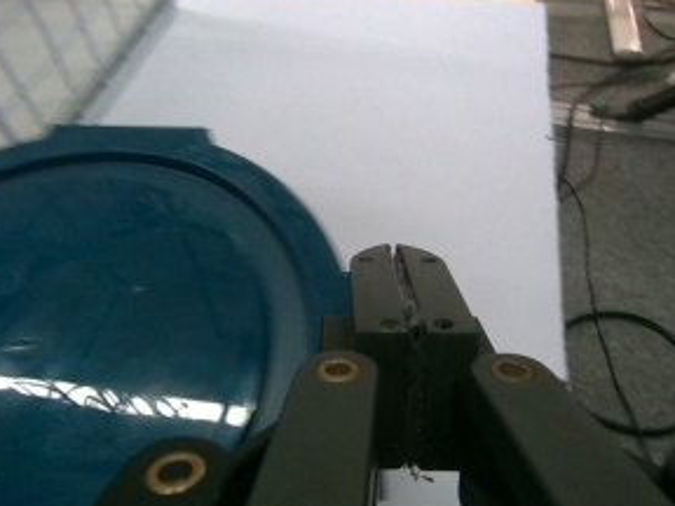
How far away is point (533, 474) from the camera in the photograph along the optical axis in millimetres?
53

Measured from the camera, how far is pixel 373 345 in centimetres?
8.1

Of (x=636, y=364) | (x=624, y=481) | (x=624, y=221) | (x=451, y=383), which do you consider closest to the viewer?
(x=624, y=481)

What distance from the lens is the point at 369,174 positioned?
23.8 cm

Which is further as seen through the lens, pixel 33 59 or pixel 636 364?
pixel 636 364

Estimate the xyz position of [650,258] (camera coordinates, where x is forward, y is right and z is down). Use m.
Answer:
(1.006, 0.632, 0.012)

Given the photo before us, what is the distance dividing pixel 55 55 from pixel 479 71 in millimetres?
229

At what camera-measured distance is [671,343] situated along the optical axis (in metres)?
0.90

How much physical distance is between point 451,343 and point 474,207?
0.16 metres

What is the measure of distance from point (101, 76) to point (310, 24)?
12.2cm

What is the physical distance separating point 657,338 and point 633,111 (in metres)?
0.62

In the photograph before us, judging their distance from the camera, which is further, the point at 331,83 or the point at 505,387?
the point at 331,83

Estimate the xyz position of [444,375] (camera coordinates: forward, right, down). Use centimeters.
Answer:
(7.9, 1.7, 1.9)

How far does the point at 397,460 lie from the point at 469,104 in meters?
0.22

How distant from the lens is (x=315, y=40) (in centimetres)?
29.6

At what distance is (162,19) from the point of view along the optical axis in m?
0.31

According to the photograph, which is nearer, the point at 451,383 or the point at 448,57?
the point at 451,383

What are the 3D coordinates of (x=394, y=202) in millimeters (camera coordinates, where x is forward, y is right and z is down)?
(228, 26, -22)

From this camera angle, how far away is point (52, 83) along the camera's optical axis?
0.856ft

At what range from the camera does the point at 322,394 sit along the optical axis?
6.7cm

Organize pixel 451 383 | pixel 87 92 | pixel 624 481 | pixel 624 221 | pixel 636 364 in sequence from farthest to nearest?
pixel 624 221
pixel 636 364
pixel 87 92
pixel 451 383
pixel 624 481

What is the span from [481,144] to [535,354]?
0.362 feet

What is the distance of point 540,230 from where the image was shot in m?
0.22
